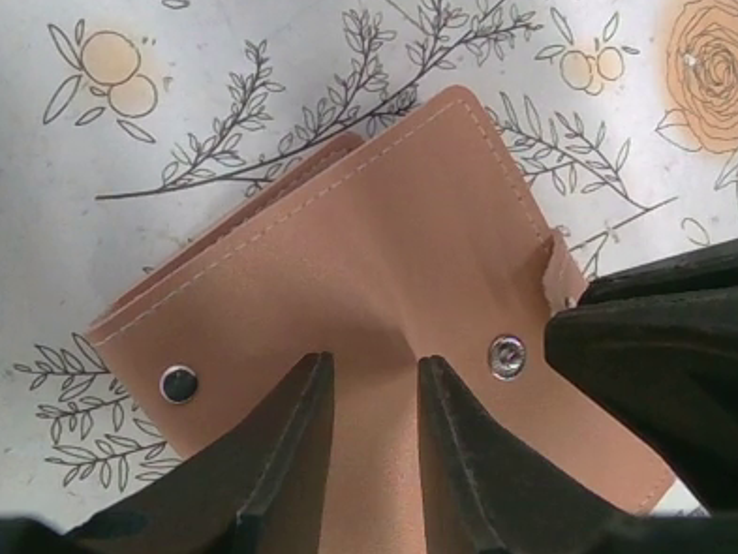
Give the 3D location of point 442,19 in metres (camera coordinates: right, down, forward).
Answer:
(0.016, -0.056, 0.174)

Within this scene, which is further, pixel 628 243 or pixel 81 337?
pixel 628 243

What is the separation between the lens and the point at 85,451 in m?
0.15

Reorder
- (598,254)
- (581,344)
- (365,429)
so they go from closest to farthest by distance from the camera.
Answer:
(581,344) < (365,429) < (598,254)

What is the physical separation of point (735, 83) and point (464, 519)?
0.571 ft

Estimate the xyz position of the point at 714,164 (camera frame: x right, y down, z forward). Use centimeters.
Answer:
(9.1, -3.0, 20.8)

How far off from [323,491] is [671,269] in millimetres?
74

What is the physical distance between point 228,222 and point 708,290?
8.6 cm

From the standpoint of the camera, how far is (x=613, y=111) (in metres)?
0.19

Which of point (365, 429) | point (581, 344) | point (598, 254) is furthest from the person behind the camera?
point (598, 254)

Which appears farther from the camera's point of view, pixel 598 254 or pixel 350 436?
pixel 598 254

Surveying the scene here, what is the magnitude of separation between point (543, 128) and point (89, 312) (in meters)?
0.11

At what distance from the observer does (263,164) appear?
6.24 inches

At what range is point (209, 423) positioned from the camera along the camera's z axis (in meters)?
0.14

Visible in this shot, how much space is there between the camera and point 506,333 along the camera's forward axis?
16.5cm

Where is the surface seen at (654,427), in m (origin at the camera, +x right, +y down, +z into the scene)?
(0.048, 0.025, 0.133)

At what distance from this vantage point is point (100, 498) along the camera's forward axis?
14.9 cm

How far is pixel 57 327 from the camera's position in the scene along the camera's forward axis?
14.4 centimetres

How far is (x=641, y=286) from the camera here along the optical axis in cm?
14.2

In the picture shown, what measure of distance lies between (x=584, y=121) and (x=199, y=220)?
95mm

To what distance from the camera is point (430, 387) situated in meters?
0.13

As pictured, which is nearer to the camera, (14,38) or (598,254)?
(14,38)

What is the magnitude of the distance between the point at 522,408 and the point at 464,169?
51 millimetres
